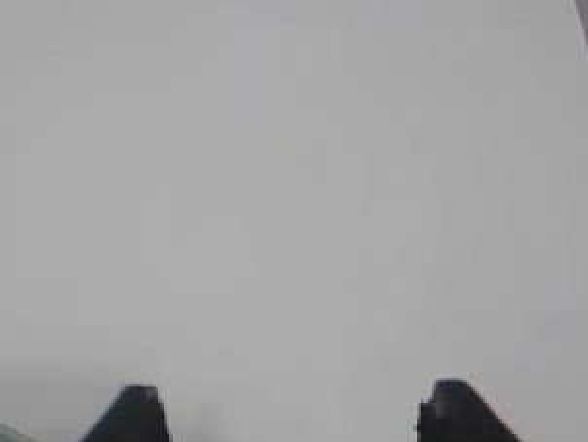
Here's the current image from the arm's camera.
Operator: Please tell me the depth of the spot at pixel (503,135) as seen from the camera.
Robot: The spot at pixel (503,135) sits about 554 millimeters away.
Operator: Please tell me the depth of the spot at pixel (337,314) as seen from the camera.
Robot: The spot at pixel (337,314) sits about 433 millimeters away.
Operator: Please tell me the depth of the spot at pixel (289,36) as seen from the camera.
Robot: The spot at pixel (289,36) sits about 583 millimeters away.
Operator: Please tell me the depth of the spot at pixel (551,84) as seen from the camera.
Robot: The spot at pixel (551,84) sits about 602 millimeters away.
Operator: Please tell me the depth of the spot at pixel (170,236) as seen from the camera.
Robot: The spot at pixel (170,236) sits about 447 millimeters away.
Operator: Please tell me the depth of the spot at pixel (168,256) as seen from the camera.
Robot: The spot at pixel (168,256) sits about 438 millimeters away.
